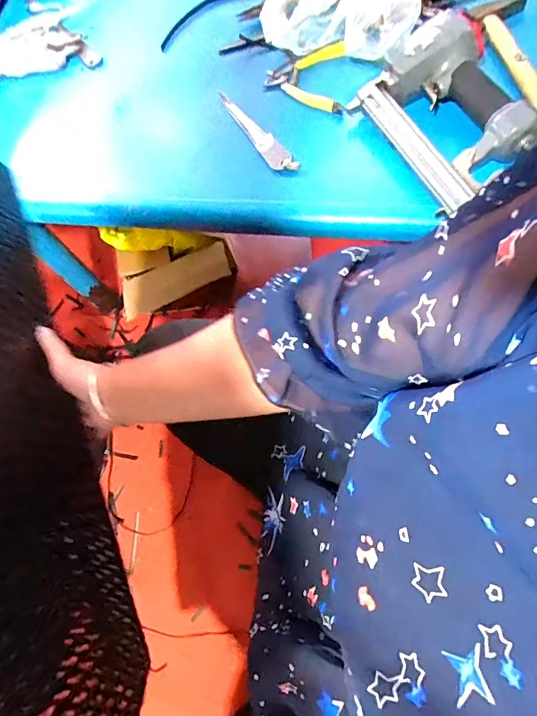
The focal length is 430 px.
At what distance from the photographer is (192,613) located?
0.87m

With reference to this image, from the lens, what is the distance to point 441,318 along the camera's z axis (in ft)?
0.63

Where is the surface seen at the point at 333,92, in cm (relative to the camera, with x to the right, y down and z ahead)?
(9.2, -37.9, 61.4)

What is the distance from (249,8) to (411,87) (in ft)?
1.08

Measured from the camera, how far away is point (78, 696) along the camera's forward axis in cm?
38.8

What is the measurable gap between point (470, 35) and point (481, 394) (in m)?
0.55

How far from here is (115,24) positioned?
0.77m

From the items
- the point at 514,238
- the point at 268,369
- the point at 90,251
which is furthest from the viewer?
the point at 90,251

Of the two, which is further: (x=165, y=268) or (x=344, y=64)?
(x=165, y=268)

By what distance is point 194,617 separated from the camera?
0.87 meters

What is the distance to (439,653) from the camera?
176 millimetres

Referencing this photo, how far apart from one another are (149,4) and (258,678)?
39.70 inches

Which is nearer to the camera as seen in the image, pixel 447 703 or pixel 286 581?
pixel 447 703

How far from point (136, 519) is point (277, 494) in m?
0.68

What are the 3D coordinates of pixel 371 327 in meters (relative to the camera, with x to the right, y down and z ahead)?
(0.060, -0.017, 0.249)

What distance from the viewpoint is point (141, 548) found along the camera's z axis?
0.93m

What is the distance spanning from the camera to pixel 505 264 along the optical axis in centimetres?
16.4

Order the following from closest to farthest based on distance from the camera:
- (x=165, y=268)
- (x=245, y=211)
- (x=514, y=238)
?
(x=514, y=238) → (x=245, y=211) → (x=165, y=268)

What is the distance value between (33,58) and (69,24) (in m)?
0.12

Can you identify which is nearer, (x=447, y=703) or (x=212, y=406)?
(x=447, y=703)

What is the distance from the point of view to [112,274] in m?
1.25

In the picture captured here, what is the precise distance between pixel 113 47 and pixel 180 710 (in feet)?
3.92

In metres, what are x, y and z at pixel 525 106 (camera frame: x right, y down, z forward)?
(0.275, -0.269, 0.460)
